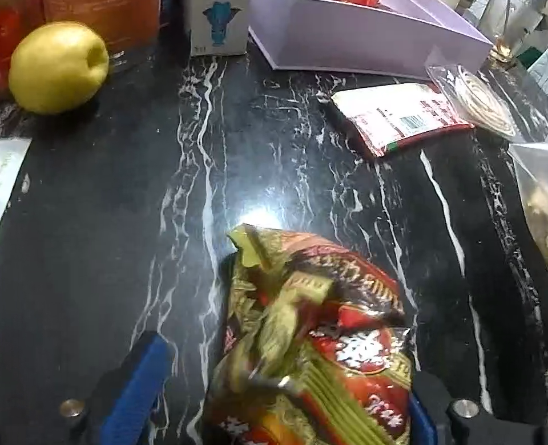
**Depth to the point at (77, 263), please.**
0.128m.

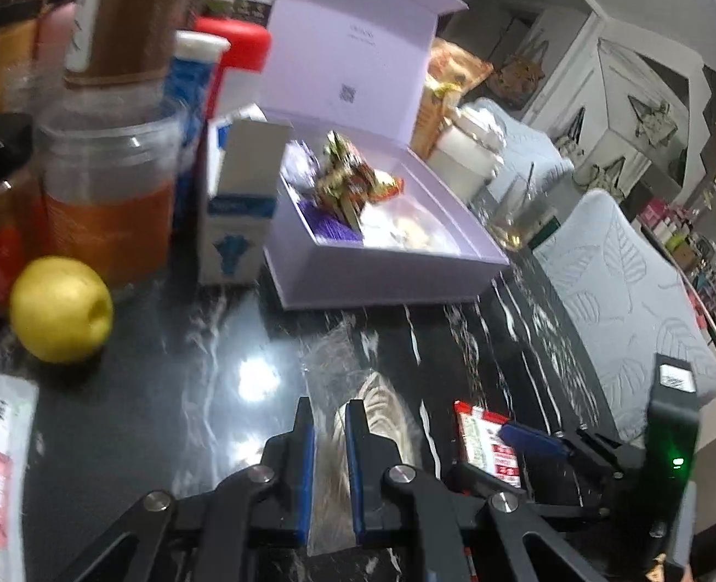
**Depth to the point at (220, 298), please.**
0.206m.

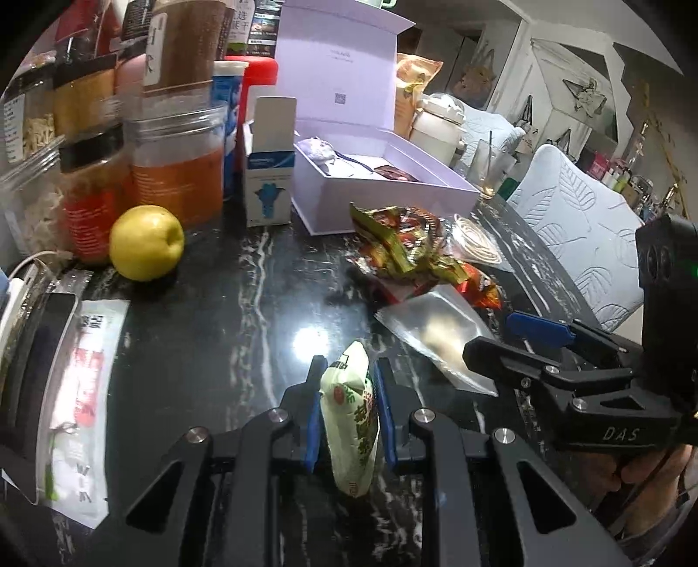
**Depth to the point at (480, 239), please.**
0.291m.

